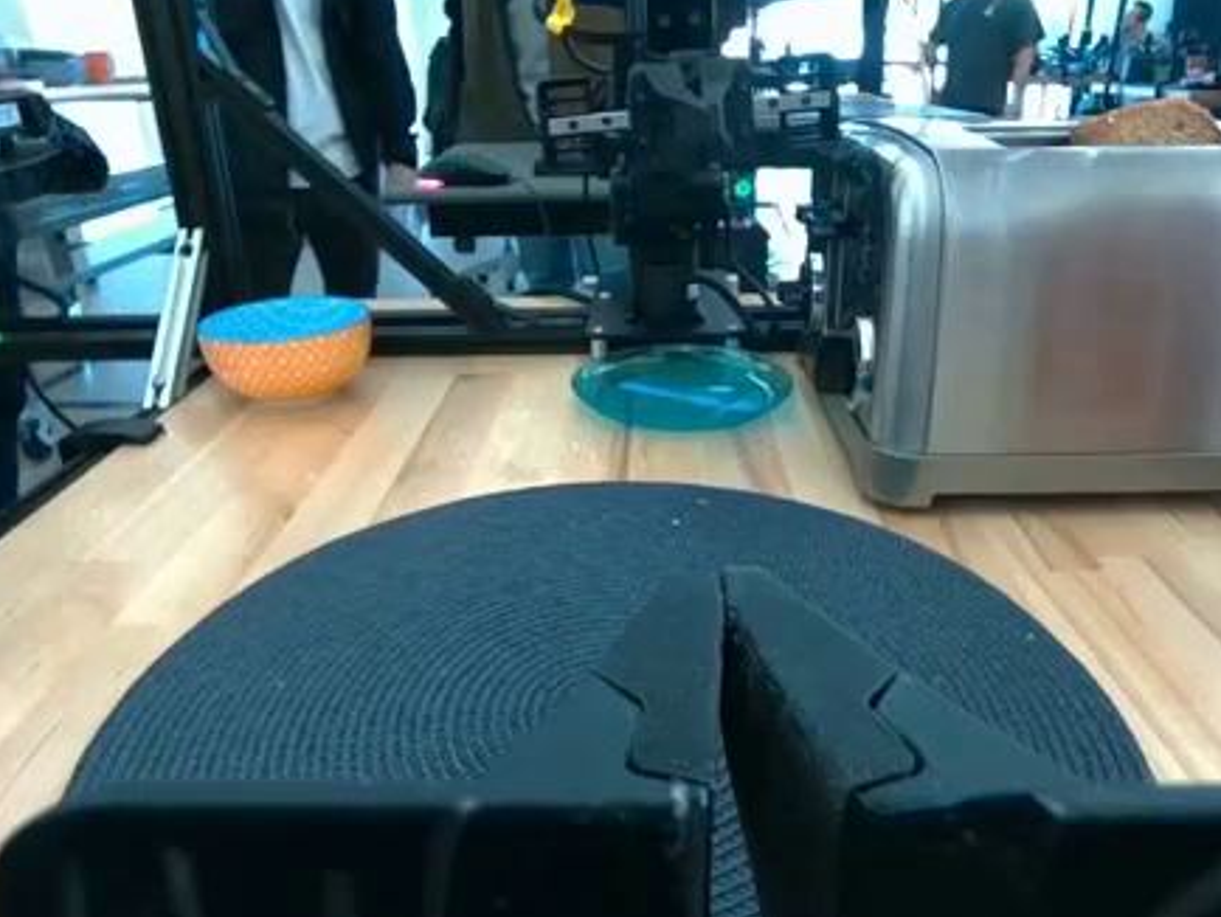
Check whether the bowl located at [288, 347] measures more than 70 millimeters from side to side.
yes
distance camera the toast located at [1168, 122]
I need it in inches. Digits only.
18.8
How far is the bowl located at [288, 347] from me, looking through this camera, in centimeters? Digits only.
62.6
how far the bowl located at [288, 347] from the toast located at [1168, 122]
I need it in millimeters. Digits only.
553
